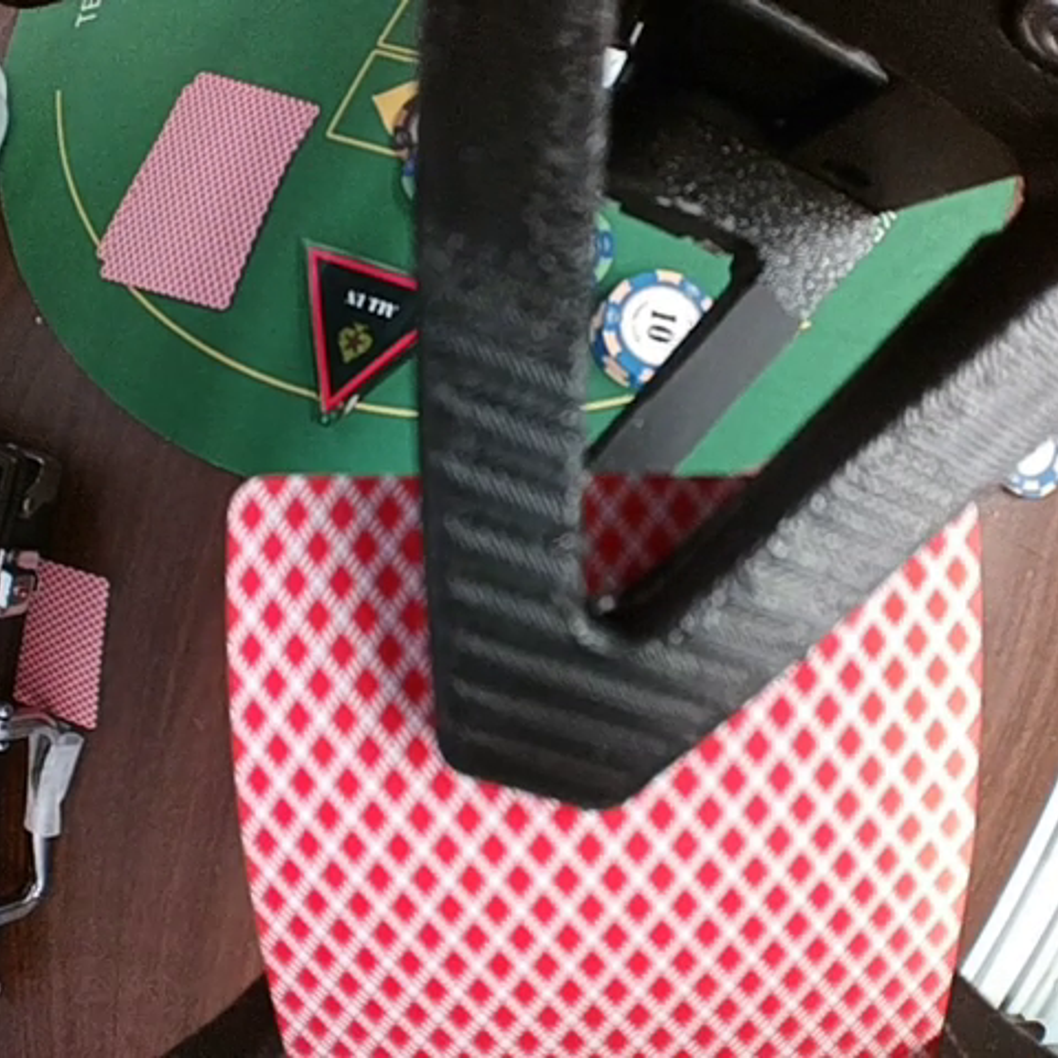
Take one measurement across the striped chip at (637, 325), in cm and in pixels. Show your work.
Physical size ≈ 4.5 cm
Endpoints: (599, 371), (681, 273)
Size in pixels = √((681 − 599)² + (371 − 273)²) = 128 px
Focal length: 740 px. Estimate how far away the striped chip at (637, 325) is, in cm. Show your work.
Distance from the camera = focal length × physical size ÷ size in pixels = 740 × 4.5 ÷ 128 = 26.0 cm
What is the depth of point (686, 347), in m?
0.102
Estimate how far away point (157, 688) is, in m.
0.248
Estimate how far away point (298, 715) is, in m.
0.053
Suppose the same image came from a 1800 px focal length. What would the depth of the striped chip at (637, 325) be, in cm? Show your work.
Distance from the camera = focal length × physical size ÷ size in pixels = 1800 × 4.5 ÷ 128 = 63.3 cm
